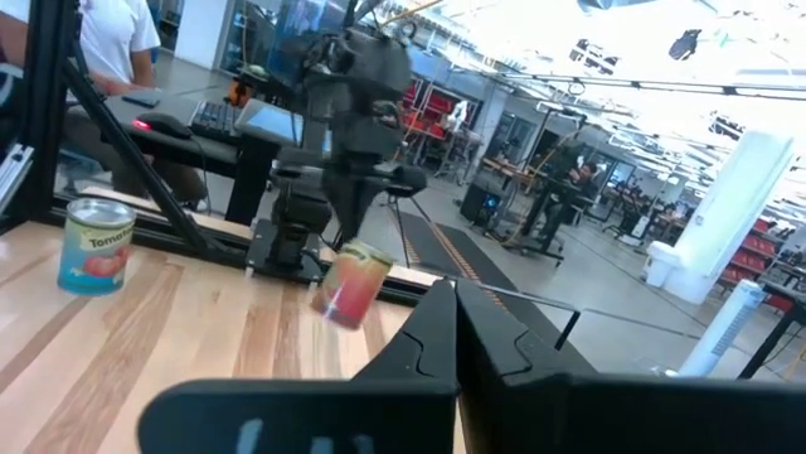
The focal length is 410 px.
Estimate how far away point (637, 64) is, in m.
4.876
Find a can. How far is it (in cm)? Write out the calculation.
Position in the image: (98, 225)
Edge pixels: (90, 294), (103, 199)
Apparent span = √((103 − 90)² + (294 − 199)²) = 96 px
Real span ≈ 11.7 cm
Distance = focal length × real span ÷ apparent span = 410 × 11.7 ÷ 96 = 50.0 cm
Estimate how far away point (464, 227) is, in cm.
500.5
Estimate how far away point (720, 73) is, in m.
4.482
